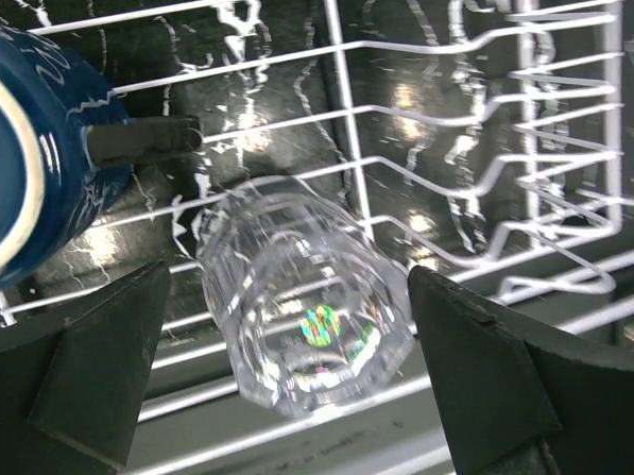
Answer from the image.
Which is closest to the gripper fingers — the dark blue cup or the dish rack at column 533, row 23?
the dark blue cup

